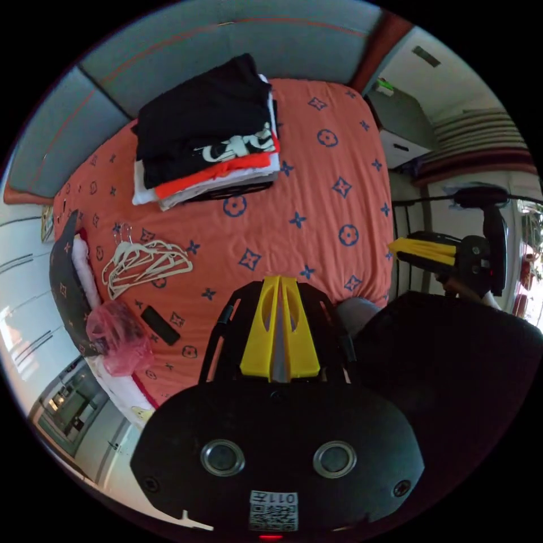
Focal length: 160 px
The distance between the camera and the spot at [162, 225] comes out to 46.1 cm.
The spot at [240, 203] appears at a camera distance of 46.8 cm.
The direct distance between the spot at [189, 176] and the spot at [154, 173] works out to 8.9 cm.
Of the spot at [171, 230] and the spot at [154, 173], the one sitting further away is the spot at [171, 230].
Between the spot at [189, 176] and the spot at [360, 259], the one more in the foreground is the spot at [189, 176].
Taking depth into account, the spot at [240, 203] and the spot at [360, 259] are 45.1 cm apart.
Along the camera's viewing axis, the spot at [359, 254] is 51.7 cm out.
